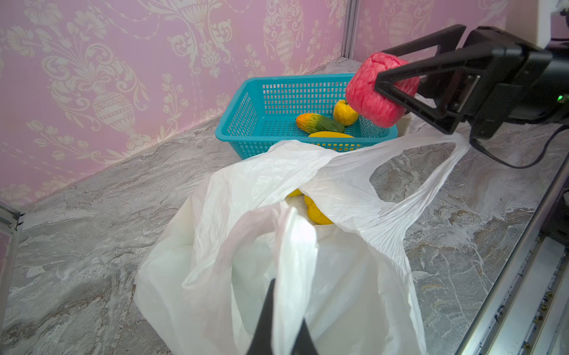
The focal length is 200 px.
sensor-to-surface at (65, 221) distance ... 0.44m
the surface at (473, 276) distance from lens ... 0.29m
direct distance the surface at (272, 296)–the surface at (368, 108) ... 0.20m
